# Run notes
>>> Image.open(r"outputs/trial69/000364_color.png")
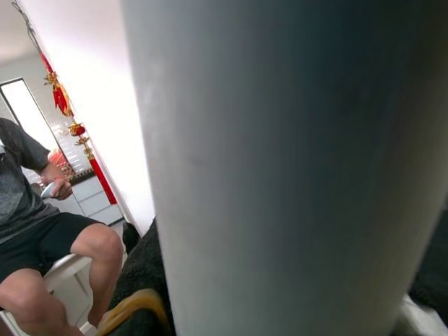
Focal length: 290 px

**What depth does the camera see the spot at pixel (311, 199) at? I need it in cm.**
I'd estimate 5 centimetres.

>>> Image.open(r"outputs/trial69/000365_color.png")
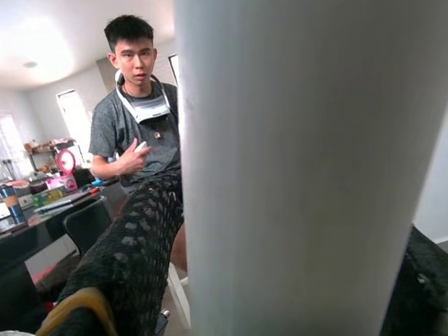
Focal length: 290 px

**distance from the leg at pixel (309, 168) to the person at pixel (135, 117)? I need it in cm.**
Looks like 122 centimetres.

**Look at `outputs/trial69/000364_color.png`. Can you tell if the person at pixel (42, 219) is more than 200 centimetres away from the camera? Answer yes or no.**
no

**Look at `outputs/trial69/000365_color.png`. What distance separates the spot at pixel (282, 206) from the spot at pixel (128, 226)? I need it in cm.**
I'd say 3 centimetres.

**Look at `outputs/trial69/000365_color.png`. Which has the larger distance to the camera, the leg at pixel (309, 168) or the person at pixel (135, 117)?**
the person

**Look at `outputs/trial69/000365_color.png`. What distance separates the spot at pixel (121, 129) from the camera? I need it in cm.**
118 centimetres from the camera.

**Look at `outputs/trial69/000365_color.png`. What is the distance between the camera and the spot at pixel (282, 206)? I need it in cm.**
The spot at pixel (282, 206) sits about 5 centimetres away.

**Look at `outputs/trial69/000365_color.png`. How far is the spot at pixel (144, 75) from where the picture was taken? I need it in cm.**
106 centimetres from the camera.

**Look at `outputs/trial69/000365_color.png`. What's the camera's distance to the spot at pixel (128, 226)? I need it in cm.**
Roughly 6 centimetres from the viewpoint.

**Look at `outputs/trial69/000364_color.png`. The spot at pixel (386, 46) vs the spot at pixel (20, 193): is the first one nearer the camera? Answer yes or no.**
yes

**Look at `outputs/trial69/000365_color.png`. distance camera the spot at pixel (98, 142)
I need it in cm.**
It's about 115 centimetres away.

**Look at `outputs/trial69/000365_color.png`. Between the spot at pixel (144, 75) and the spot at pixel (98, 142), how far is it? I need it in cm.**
It's about 33 centimetres.

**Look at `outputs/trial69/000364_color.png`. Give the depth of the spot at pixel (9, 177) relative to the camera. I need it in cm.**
I'd say 105 centimetres.

